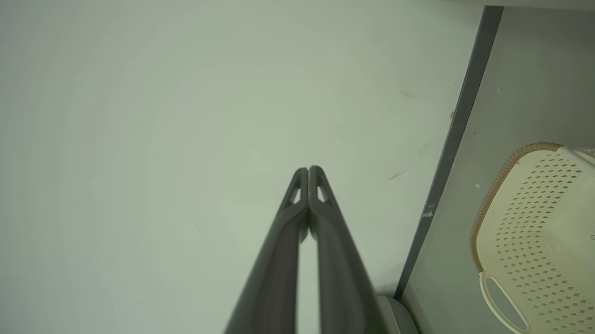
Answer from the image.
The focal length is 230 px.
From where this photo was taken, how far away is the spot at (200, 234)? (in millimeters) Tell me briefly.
Measured from the camera, the spot at (200, 234) is 733 mm away.
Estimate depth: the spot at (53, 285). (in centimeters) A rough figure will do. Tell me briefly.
The distance from the camera to the spot at (53, 285) is 82 cm.
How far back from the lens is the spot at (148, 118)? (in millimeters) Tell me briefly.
Seen from the camera, the spot at (148, 118) lies at a depth of 493 mm.
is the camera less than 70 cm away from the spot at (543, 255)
yes
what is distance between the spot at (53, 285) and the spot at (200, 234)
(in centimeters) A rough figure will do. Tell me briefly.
The spot at (200, 234) lies at a distance from the spot at (53, 285) of about 67 cm.
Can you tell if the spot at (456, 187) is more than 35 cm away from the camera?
yes
